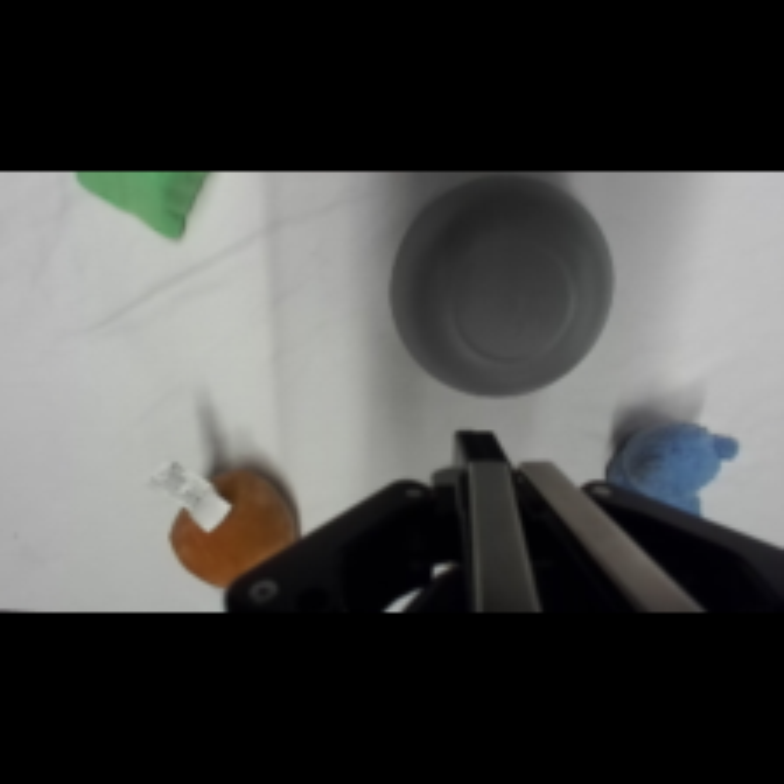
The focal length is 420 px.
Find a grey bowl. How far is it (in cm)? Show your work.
Position in the image: (505, 285)
Edges: (390, 288), (610, 288)
Apparent span = 610 - 390 = 220 px
Physical span ≈ 16.0 cm
Distance from the camera = focal length · physical span / apparent span = 420 · 16.0 / 220 = 30.5 cm
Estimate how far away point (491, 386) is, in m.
0.321
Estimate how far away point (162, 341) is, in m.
0.372
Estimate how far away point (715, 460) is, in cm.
31.9
